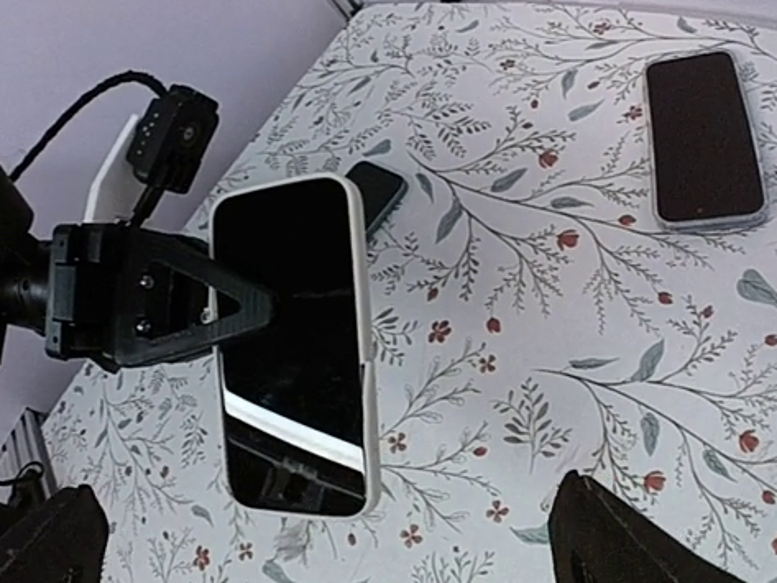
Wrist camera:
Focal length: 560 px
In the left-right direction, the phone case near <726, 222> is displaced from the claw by 236 millimetres to the right.
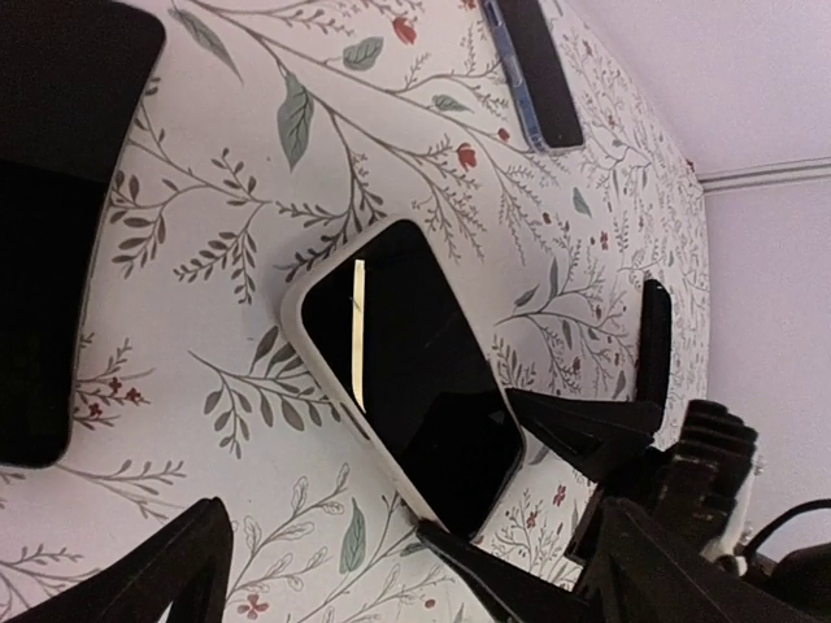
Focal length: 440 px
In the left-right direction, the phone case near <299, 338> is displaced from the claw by 38 millimetres to the left.
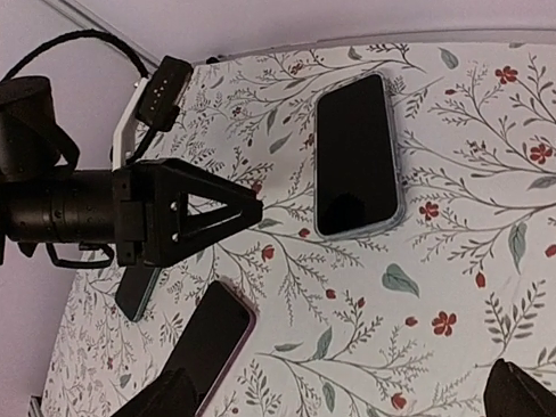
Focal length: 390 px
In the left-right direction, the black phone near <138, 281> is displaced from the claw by 240 millimetres to the left.
